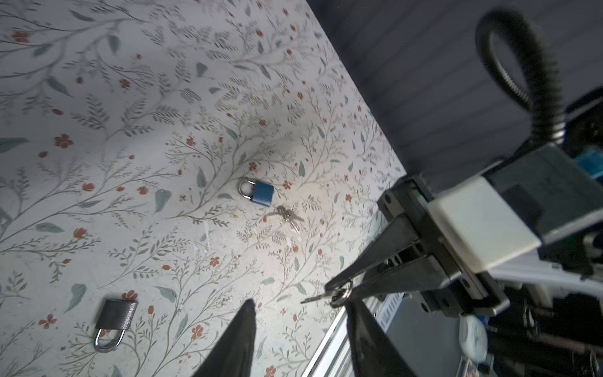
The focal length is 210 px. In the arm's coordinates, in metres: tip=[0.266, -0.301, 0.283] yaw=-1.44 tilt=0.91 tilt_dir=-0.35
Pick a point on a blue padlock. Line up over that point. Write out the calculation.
Blue padlock: at (262, 191)
Where the gripper would land: (207, 277)
Error right in the picture ≈ 0.074 m
Error up in the picture ≈ 0.130 m
Picture right, in the arm's axes = (cos(yaw), sin(yaw)) = (cos(-1.44), sin(-1.44)) = (0.130, -0.991)
Picture up, in the arm's axes = (-sin(yaw), cos(yaw)) = (0.991, 0.130)
Move = error right * picture right + error up * picture up = 0.074 * (0.130, -0.991) + 0.130 * (0.991, 0.130) = (0.138, -0.056) m
New position = tip + move = (0.266, -0.301) + (0.138, -0.056) = (0.404, -0.357) m
Length of the move = sqrt(0.138^2 + (-0.056)^2) = 0.149 m
Lined up before moving (within 0.02 m)? 0.149 >= 0.02, so no
